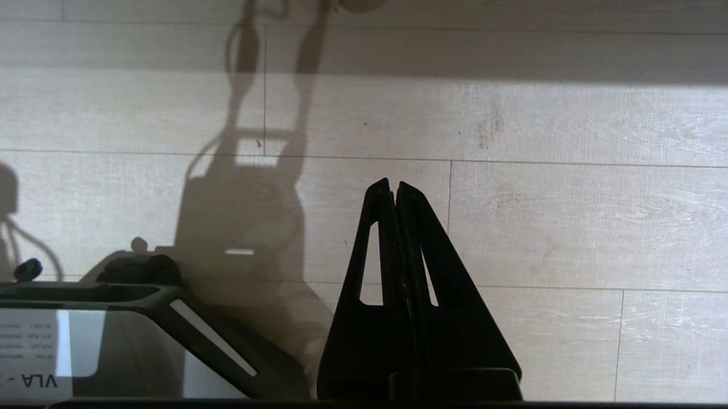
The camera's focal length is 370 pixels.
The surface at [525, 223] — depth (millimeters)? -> Roughly 570 mm from the viewpoint.
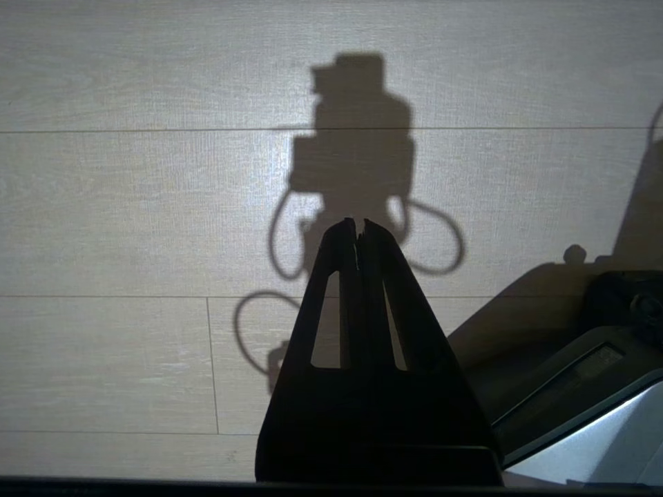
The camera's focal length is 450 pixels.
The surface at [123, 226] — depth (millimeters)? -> Roughly 524 mm from the viewpoint.
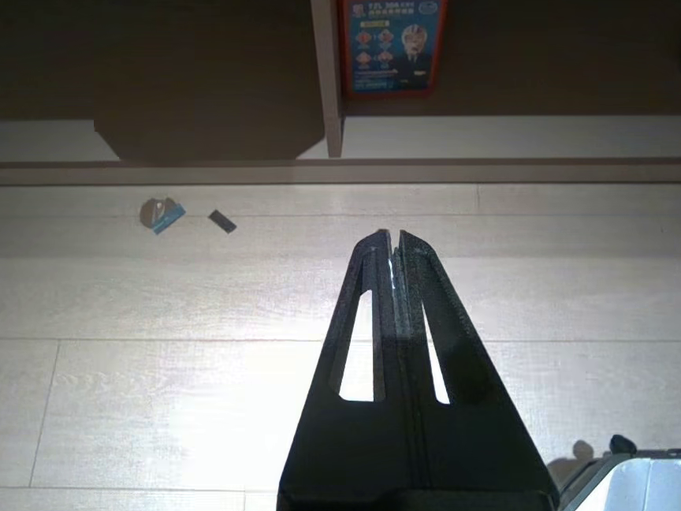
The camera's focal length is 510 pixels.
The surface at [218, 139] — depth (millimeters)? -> Roughly 774 mm from the viewpoint.
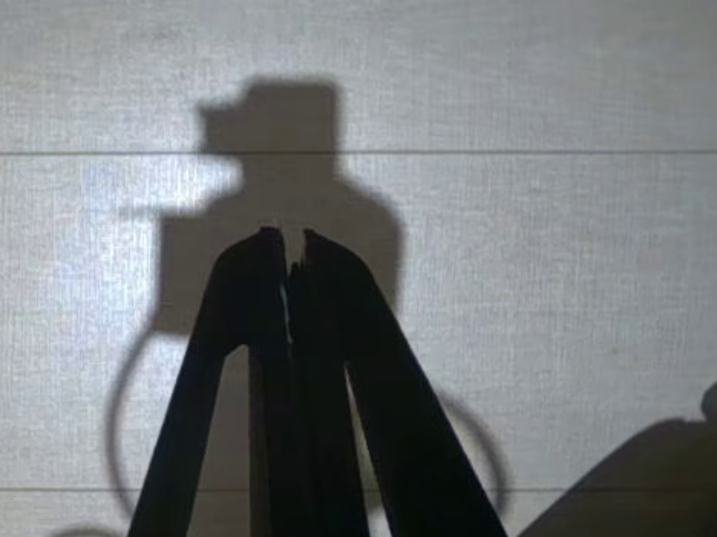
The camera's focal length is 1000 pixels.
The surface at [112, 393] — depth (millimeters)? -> Roughly 570 mm from the viewpoint.
